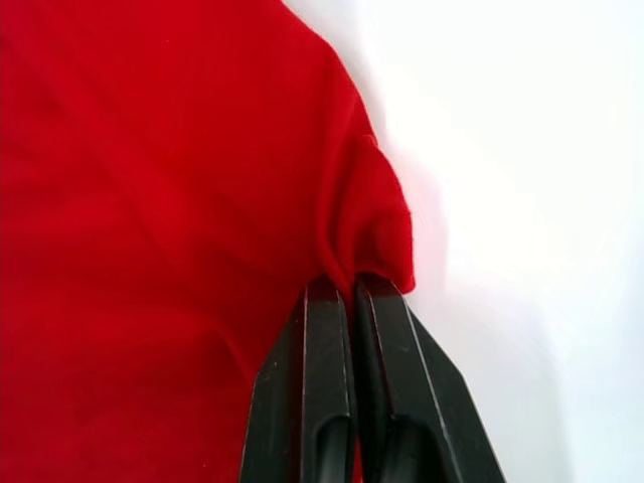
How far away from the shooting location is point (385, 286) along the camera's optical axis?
7.8 centimetres

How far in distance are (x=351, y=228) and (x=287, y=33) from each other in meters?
0.051

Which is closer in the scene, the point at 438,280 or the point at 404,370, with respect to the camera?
the point at 404,370

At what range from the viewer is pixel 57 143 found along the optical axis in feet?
0.353

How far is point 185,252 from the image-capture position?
10.0 cm

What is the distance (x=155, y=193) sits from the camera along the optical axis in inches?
4.02

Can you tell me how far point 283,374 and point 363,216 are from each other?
4.0 cm

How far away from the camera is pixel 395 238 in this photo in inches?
3.52

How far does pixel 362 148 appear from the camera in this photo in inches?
3.58

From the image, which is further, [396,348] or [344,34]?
[344,34]

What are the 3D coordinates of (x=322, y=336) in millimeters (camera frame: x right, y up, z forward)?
(0, -17, 68)

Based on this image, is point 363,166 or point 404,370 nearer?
point 404,370

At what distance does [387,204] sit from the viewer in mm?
88

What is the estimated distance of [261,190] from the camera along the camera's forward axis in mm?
97

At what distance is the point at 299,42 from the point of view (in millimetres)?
95

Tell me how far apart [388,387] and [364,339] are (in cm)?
1.2

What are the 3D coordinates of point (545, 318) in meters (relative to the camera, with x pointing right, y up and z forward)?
(0.055, -0.020, 0.097)

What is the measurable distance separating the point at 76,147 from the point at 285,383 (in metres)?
0.090

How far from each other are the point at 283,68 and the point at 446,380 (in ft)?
0.254

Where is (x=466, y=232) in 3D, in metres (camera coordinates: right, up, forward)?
(0.037, 0.001, 0.100)
